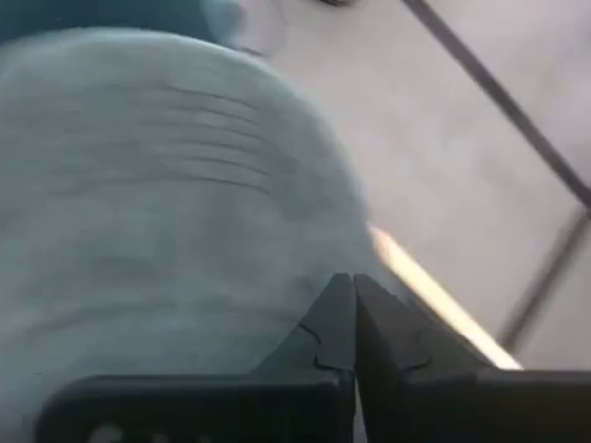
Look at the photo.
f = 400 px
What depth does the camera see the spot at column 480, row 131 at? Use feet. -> 4.4 feet
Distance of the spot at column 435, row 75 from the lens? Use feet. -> 4.3 feet
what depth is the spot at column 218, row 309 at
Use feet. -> 0.4 feet
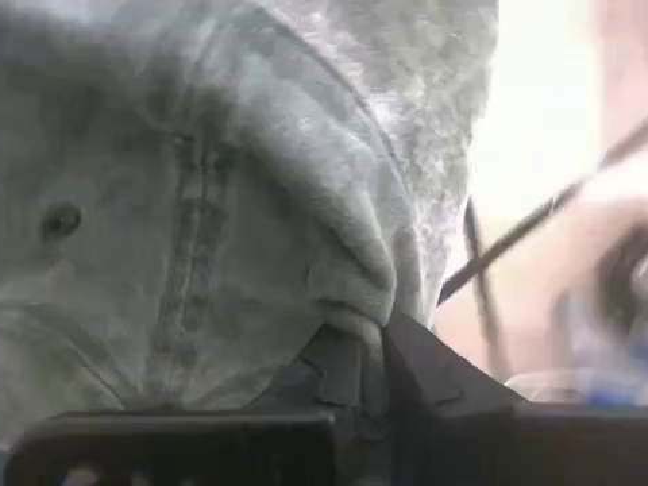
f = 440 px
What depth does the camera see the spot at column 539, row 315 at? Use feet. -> 6.8 feet
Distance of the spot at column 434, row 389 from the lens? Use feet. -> 0.2 feet
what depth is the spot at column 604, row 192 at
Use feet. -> 7.4 feet
